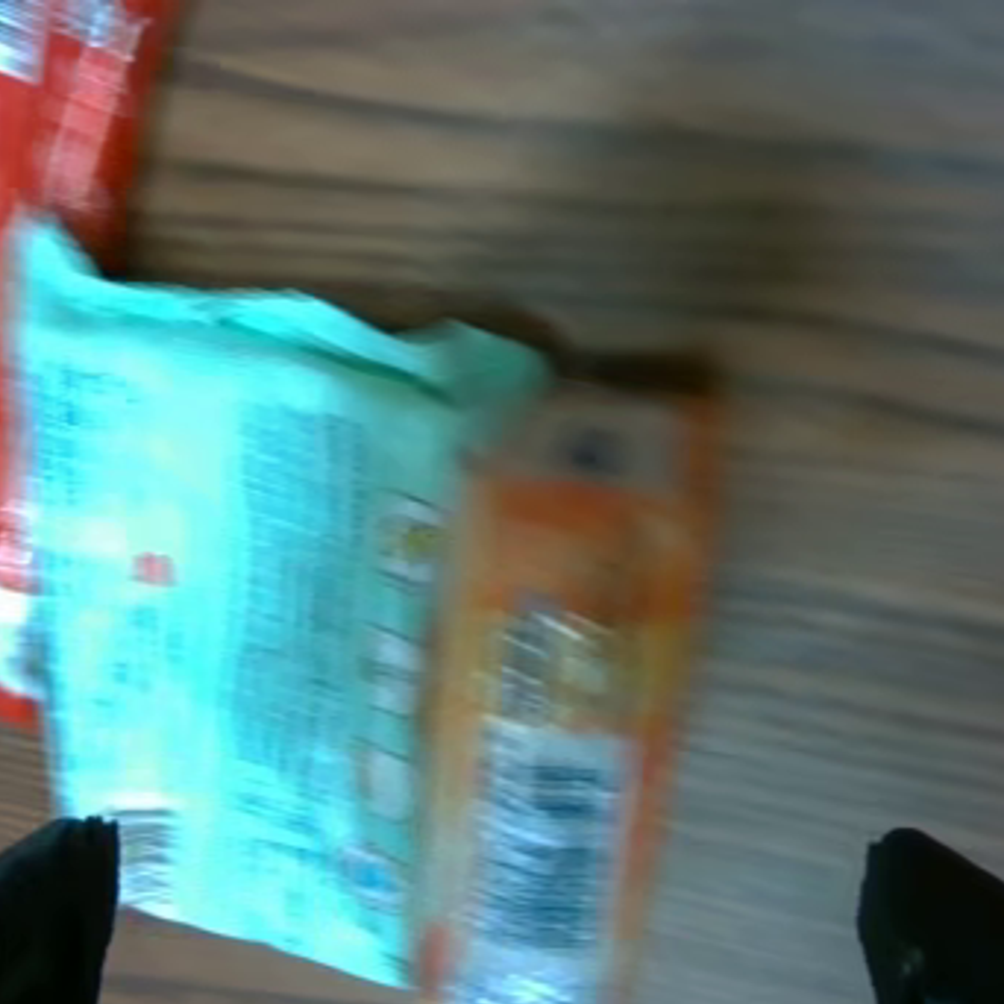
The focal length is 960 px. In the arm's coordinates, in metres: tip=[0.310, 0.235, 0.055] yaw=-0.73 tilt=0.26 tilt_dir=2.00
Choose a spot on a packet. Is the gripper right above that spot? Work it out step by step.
Packet: at (251, 427)
Where the gripper would land: (510, 824)
Error right in the picture ≈ -0.043 m
Error up in the picture ≈ 0.036 m
Picture right, in the arm's axes = (cos(yaw), sin(yaw)) = (cos(-0.73), sin(-0.73)) = (0.745, -0.667)
Picture up, in the arm's axes = (-sin(yaw), cos(yaw)) = (0.667, 0.745)
Move = error right * picture right + error up * picture up = -0.043 * (0.745, -0.667) + 0.036 * (0.667, 0.745) = (-0.008, 0.056) m
Goal = tip + move = (0.310, 0.235) + (-0.008, 0.056) = (0.302, 0.291) m
Length of the move = sqrt((-0.008)^2 + 0.056^2) = 0.057 m
Lined up (within 0.02 m)? 0.057 >= 0.02, so no
